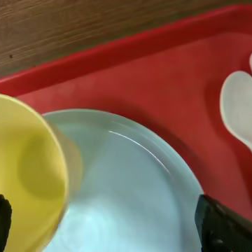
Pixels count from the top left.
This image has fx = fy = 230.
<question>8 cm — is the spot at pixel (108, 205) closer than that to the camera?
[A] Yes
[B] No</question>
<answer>B</answer>
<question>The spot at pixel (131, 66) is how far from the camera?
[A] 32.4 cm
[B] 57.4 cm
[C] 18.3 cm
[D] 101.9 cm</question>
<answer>C</answer>
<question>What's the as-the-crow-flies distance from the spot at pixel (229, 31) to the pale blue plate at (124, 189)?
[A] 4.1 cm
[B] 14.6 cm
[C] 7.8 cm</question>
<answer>B</answer>
